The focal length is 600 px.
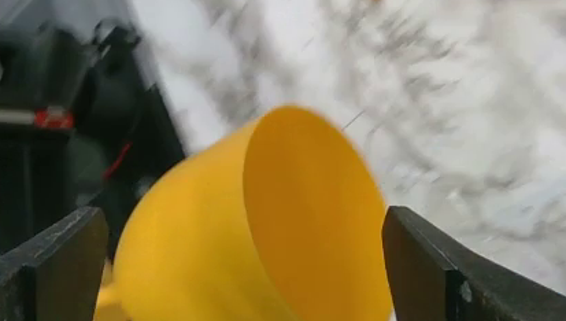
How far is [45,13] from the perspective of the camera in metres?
0.702

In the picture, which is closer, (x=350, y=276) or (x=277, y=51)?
(x=350, y=276)

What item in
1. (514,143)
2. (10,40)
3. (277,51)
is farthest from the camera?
(277,51)

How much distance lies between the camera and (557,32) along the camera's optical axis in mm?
383

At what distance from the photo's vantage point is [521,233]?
1.206ft

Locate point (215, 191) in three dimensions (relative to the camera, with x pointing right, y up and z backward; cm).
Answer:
(-2.0, -0.9, -18.0)

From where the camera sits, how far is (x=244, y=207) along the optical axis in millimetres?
169

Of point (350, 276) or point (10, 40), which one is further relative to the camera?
point (10, 40)

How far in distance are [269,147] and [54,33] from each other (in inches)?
13.44

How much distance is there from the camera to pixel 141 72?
58.7cm

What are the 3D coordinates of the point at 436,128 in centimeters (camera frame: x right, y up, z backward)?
(10.5, 2.2, -41.2)

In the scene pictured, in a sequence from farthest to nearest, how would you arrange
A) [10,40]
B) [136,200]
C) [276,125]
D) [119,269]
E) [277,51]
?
1. [136,200]
2. [277,51]
3. [10,40]
4. [119,269]
5. [276,125]

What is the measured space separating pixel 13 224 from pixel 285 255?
170 millimetres

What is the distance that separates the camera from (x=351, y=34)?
0.465 m

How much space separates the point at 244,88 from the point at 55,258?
1.332ft

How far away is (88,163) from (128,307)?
15.85 inches

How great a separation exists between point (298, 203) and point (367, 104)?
268 mm

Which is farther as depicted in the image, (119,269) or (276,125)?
(119,269)

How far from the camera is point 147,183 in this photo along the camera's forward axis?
541mm

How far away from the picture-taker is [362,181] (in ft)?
0.704

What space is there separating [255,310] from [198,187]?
4.2 cm

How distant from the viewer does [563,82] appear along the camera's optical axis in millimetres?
374

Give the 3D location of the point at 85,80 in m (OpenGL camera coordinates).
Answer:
(-0.173, 0.070, -0.513)
